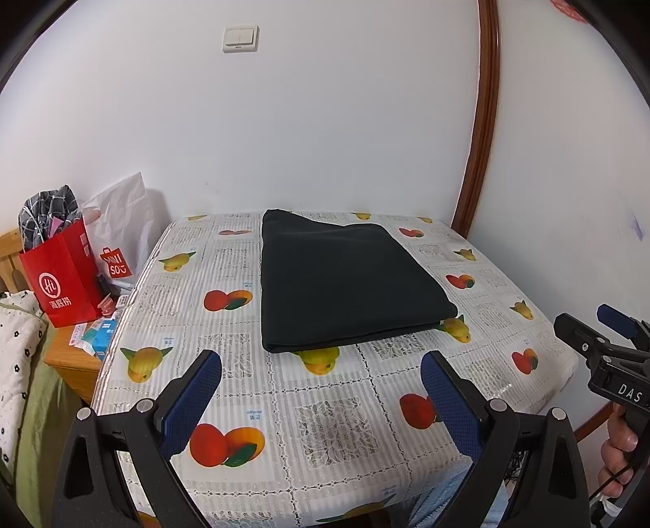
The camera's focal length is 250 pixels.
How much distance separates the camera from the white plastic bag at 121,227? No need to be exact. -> It's roughly 47 cm from the lens.
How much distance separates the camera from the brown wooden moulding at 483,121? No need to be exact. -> It's roughly 59 cm from the lens.
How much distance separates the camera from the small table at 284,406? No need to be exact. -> It's roughly 25 cm from the lens.
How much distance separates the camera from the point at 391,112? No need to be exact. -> It's roughly 58 cm from the lens.
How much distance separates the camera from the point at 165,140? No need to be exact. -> It's roughly 49 cm from the lens.
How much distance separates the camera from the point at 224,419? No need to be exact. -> It's roughly 23 cm from the lens.
